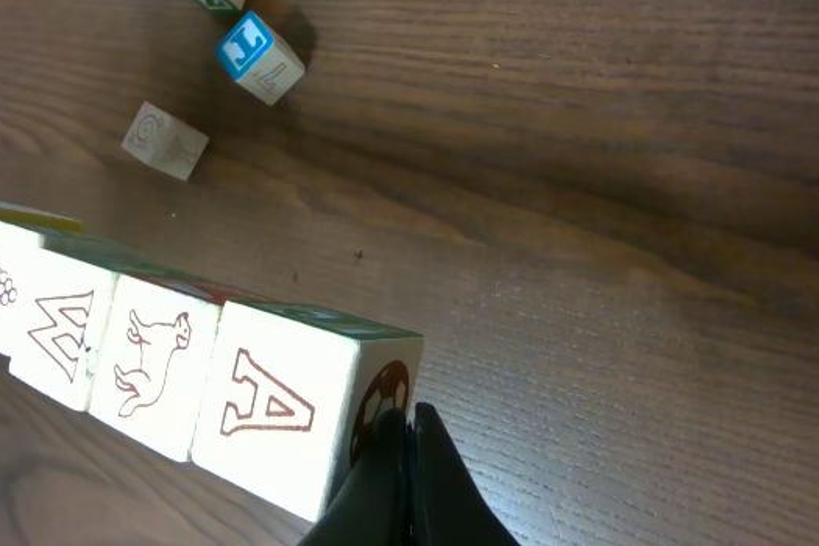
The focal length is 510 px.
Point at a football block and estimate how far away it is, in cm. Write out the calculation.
Location: (312, 365)
Edges: (206, 386), (370, 427)
Size in the image = √((370 − 206)² + (427 − 386)²) = 169 px
Actual size ≈ 2.8 cm
Depth = focal length × actual size / size in the image = 510 × 2.8 / 169 = 8.4 cm
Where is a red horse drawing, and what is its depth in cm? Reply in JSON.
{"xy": [159, 337], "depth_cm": 9.1}
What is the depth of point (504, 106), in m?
0.230
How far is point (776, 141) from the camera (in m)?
0.184
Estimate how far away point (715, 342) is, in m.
0.181
